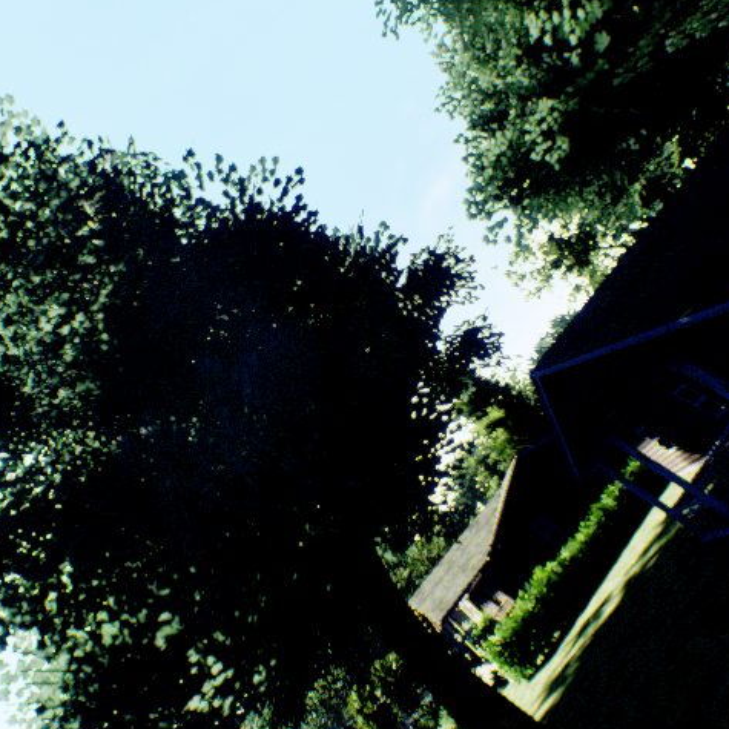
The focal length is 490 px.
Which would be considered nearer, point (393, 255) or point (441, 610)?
point (393, 255)

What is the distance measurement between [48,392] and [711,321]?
17.8 m

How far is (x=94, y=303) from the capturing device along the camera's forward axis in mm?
10073

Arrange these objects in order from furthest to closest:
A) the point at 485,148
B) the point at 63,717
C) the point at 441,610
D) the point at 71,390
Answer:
the point at 441,610
the point at 485,148
the point at 63,717
the point at 71,390

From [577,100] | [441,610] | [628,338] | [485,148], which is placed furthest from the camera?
[441,610]

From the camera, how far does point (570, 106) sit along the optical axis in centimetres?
1948

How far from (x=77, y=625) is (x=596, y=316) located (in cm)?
1408

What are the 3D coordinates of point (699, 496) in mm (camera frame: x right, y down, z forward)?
(8230, 3237, 12841)

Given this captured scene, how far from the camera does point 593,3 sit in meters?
17.8

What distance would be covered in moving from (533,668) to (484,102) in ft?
90.3

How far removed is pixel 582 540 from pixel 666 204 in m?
19.2

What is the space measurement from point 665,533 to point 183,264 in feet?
65.3

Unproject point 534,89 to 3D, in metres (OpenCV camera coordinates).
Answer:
(7.43, -12.15, 21.89)

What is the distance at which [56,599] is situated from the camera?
11386mm

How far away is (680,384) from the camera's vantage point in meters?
18.6

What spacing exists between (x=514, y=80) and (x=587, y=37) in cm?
323

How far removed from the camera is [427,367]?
24645 mm

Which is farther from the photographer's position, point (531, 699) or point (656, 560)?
point (531, 699)

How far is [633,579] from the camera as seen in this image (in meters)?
19.4

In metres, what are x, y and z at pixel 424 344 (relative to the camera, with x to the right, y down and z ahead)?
(2.84, -1.03, 24.24)

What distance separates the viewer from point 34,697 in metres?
14.7

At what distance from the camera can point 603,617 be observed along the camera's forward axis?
763 inches

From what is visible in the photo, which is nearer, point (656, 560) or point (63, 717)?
point (63, 717)
